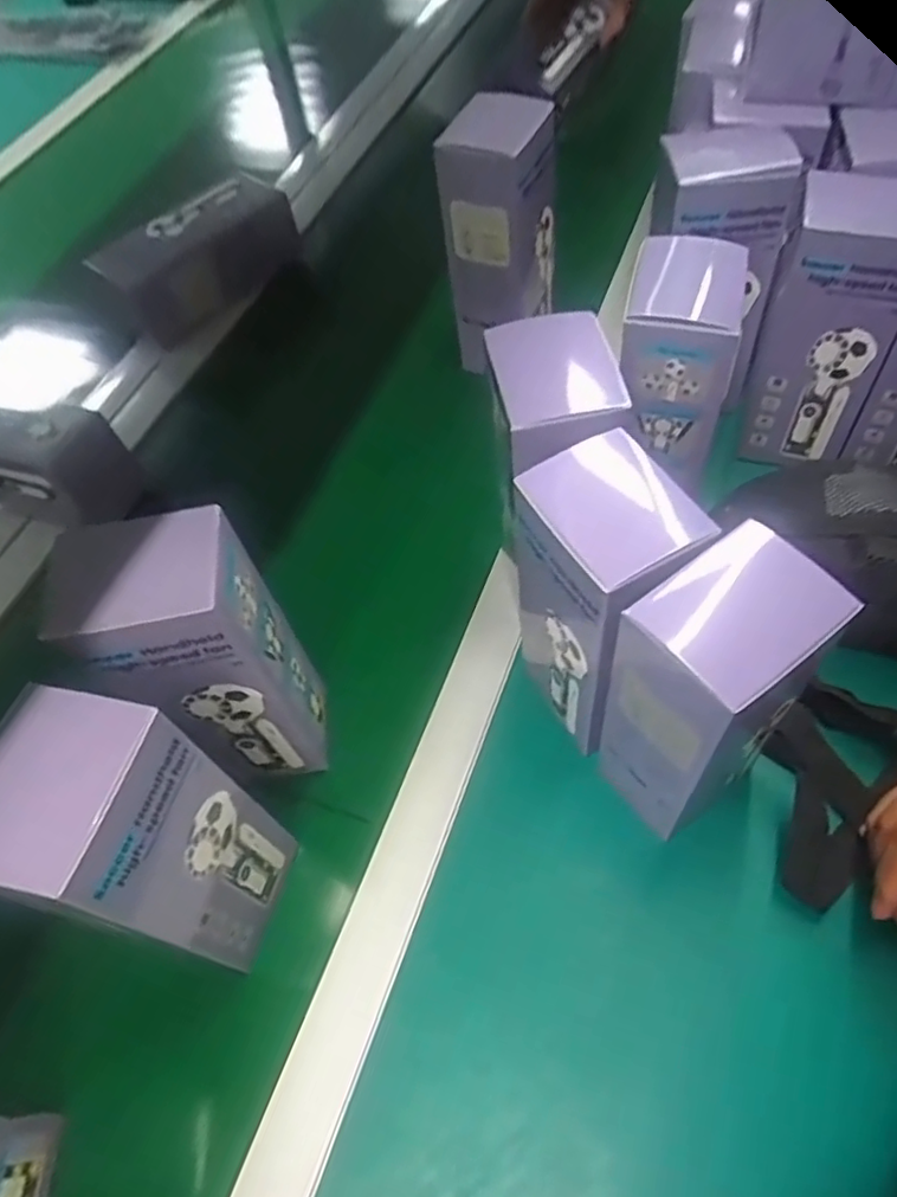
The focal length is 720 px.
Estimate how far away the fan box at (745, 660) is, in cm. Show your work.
Edges: (788, 542), (613, 787)
Real size ~ 15.3 cm
Apparent size = sqrt((788 - 613)**2 + (787 - 542)**2) = 301 px
Depth = focal length * real size / apparent size = 720 * 15.3 / 301 = 36.6 cm
